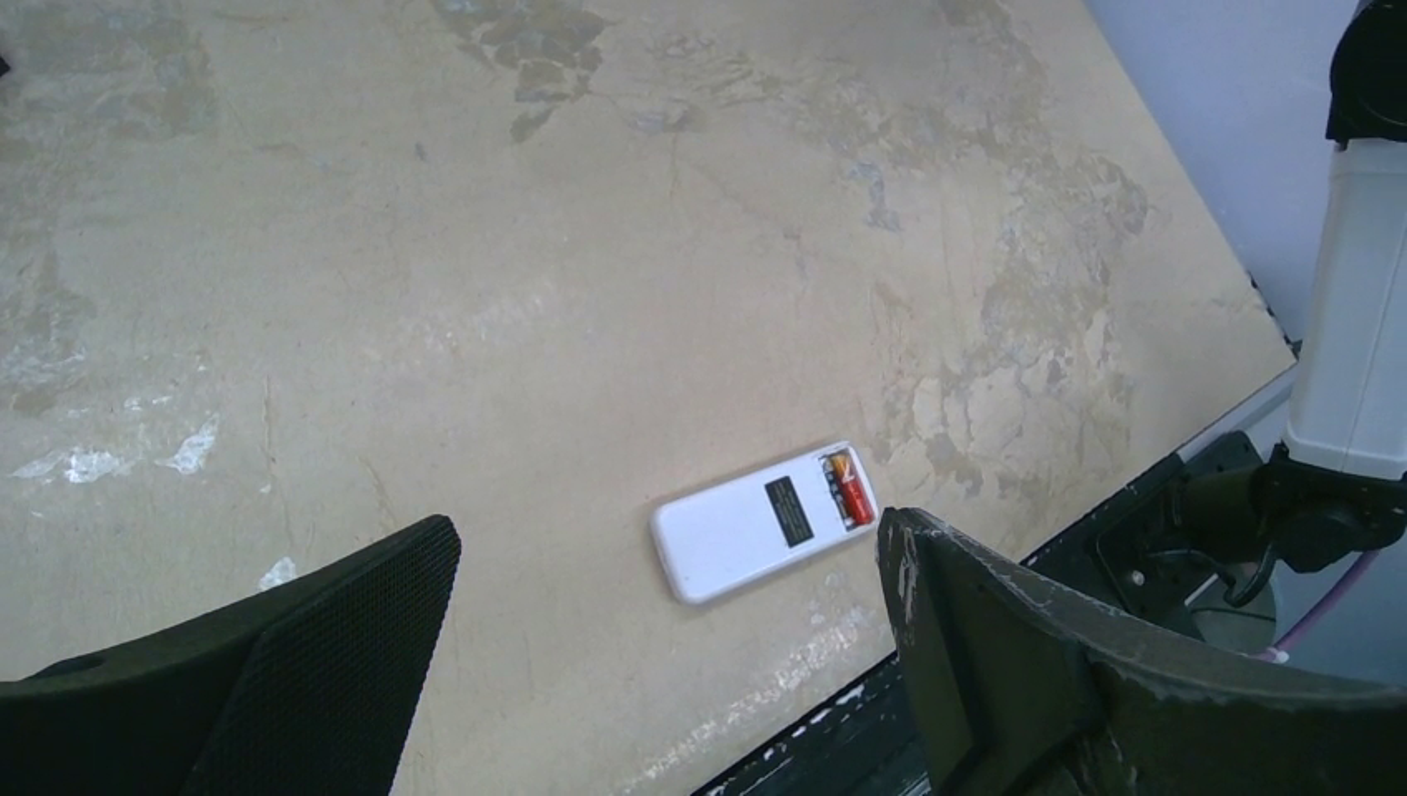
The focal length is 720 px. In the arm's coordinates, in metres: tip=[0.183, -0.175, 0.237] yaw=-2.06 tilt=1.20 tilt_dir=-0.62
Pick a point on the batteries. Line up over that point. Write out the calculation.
Batteries: at (847, 491)
Spot straight below the gripper: (547, 596)
Gap right in the picture ≈ 0.166 m
Gap up in the picture ≈ 0.061 m
Picture right, in the arm's axes = (cos(yaw), sin(yaw)) = (cos(-2.06), sin(-2.06)) = (-0.470, -0.883)
Picture up, in the arm's axes = (-sin(yaw), cos(yaw)) = (0.883, -0.470)
Move = gap right × picture right + gap up × picture up = 0.166 × (-0.470, -0.883) + 0.061 × (0.883, -0.470) = (-0.024, -0.175) m
Target = tip + move = (0.183, -0.175) + (-0.024, -0.175) = (0.159, -0.350) m
Distance to move = √((-0.024)² + (-0.175)²) = 0.177 m
Lined up before the move (within 0.02 m)? 0.177 ≥ 0.02, so no
